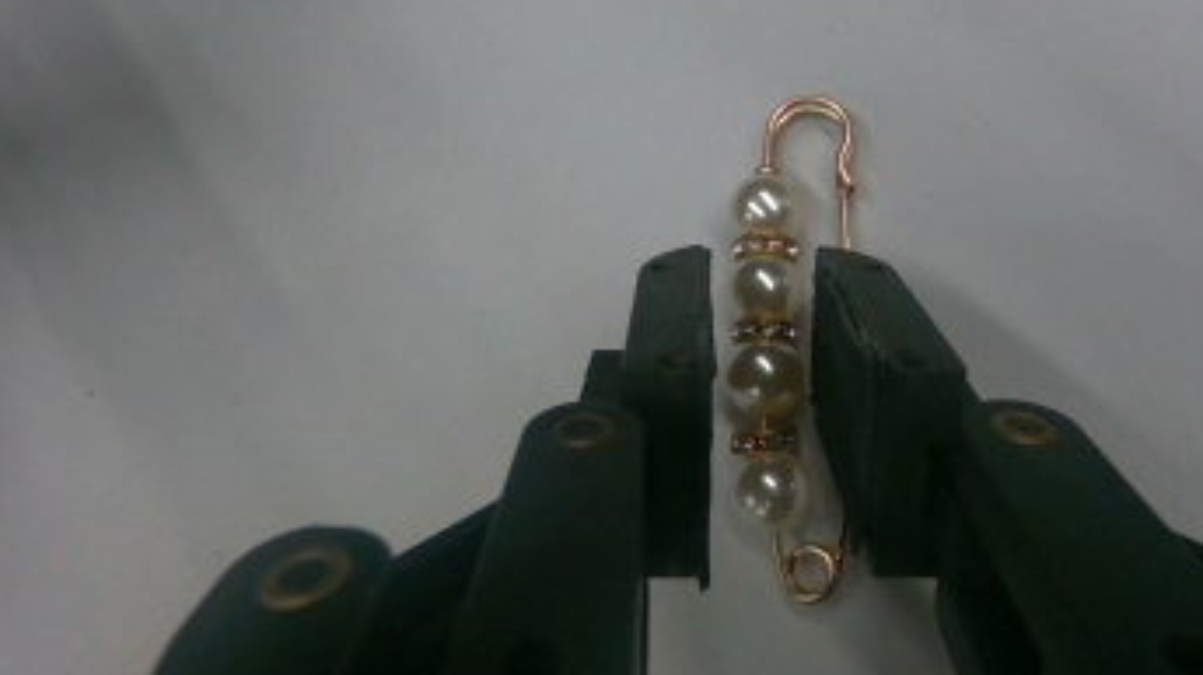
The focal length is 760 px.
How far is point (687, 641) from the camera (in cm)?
11.0
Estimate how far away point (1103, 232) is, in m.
0.109
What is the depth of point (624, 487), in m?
0.062
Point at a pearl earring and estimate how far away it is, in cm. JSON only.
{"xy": [764, 386], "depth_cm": 9.1}
